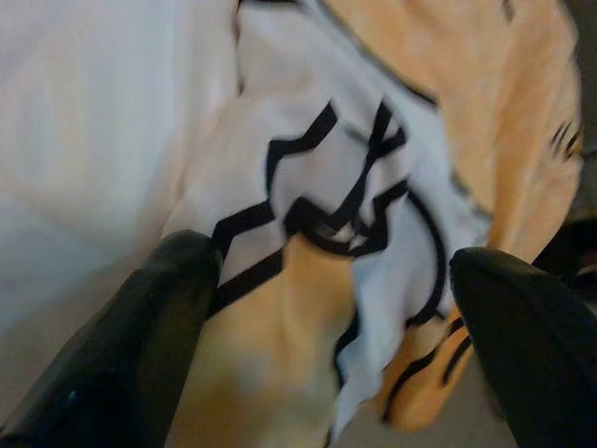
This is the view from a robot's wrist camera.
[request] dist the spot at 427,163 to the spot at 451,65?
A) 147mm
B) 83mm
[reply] B
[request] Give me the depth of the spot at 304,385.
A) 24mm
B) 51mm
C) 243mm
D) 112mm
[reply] D
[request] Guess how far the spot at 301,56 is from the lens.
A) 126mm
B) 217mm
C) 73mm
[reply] A
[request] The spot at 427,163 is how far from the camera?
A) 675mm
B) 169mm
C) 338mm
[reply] B
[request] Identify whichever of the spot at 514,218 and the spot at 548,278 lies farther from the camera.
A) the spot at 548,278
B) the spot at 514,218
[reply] B
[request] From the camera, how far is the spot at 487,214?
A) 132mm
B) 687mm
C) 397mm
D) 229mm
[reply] D
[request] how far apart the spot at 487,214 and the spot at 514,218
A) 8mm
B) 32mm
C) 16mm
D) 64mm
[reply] B
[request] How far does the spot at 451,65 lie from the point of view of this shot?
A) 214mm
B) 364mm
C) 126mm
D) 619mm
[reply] A
